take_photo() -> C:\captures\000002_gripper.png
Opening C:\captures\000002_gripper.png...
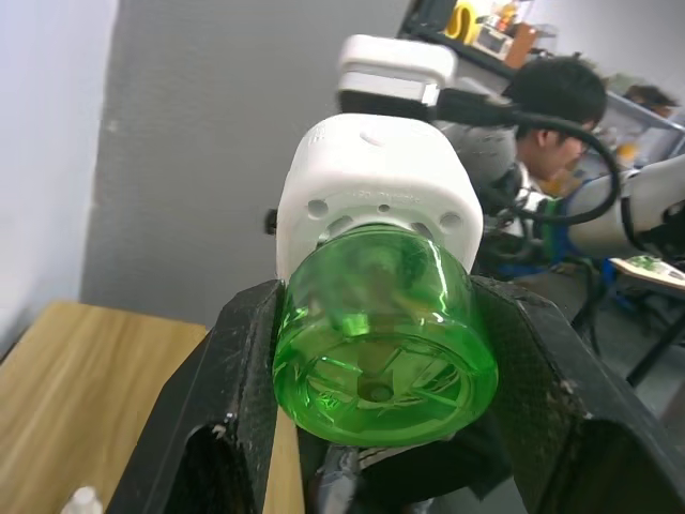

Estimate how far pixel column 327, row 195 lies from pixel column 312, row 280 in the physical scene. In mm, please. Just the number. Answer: 28
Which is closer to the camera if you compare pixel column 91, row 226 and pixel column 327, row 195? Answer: pixel column 327, row 195
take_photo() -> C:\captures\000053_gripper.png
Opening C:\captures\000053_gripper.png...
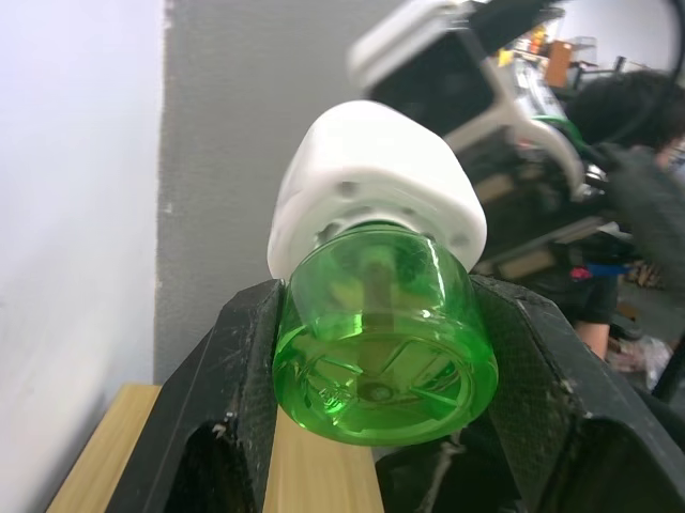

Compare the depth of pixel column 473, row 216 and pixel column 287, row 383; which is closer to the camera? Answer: pixel column 287, row 383
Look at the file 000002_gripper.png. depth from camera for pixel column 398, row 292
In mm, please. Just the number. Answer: 80
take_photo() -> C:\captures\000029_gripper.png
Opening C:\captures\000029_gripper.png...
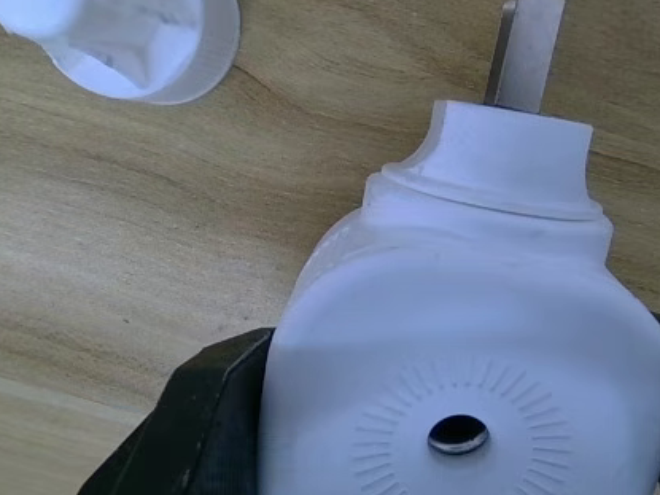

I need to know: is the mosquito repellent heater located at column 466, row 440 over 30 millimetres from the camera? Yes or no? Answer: Yes
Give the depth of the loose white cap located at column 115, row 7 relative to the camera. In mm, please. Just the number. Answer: 86
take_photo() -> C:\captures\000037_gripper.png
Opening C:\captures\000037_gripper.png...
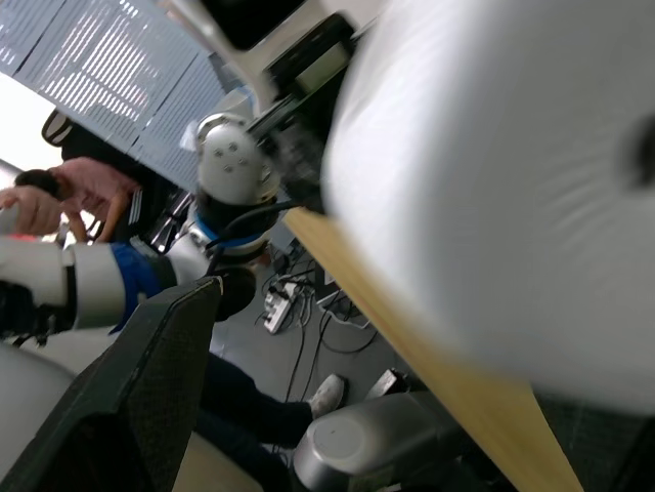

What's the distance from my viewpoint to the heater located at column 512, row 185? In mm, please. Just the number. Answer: 70
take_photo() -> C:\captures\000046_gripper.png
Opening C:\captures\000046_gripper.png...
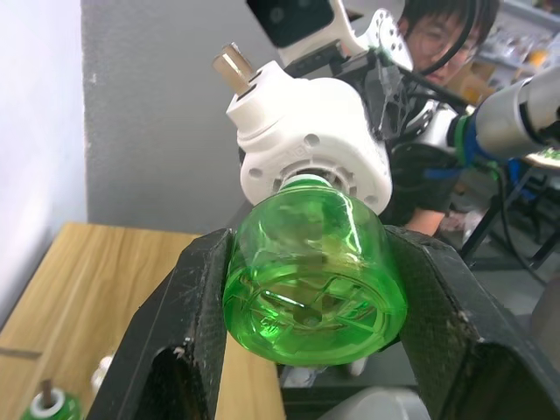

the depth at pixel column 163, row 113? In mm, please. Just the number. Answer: 632
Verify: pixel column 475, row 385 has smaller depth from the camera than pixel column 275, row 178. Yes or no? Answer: Yes
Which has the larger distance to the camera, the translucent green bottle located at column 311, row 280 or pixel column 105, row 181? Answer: pixel column 105, row 181
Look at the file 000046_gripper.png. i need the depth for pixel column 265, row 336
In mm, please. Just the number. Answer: 89
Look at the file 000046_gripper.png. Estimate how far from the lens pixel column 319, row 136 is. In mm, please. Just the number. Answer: 127
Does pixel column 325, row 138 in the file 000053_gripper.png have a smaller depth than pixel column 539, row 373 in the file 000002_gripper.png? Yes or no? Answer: No
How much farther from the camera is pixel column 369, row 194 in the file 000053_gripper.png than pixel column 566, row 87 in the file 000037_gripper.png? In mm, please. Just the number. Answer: 33
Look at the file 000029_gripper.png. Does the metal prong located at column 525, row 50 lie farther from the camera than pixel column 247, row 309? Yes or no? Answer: No
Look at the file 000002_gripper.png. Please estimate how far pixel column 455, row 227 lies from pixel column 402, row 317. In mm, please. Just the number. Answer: 46
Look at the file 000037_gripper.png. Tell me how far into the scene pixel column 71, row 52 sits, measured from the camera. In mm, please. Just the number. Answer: 1137
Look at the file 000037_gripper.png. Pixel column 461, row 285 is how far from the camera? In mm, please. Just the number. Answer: 78
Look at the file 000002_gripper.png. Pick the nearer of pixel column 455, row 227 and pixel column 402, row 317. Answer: pixel column 402, row 317
